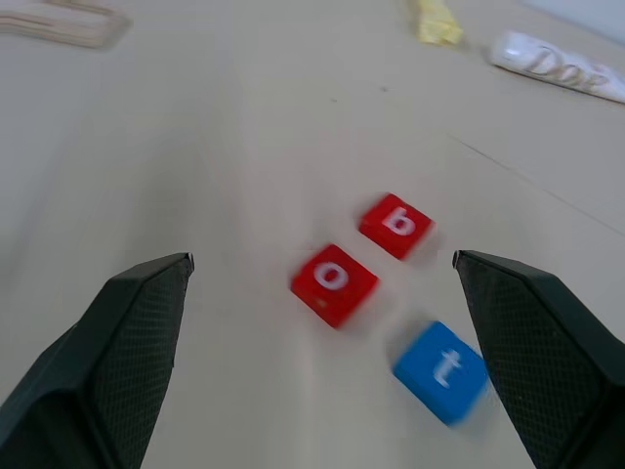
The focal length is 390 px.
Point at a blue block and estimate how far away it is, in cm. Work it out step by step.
Location: (439, 368)
Opposite edges: (421, 399), (469, 347)
Size in pixels = sqrt((469 - 421)**2 + (399 - 347)**2) = 71 px
Actual size ~ 3.0 cm
Distance = focal length * actual size / size in pixels = 390 * 3.0 / 71 = 16.5 cm
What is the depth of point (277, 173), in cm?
22.5
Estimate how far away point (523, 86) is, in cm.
33.5
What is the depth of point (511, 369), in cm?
7.8
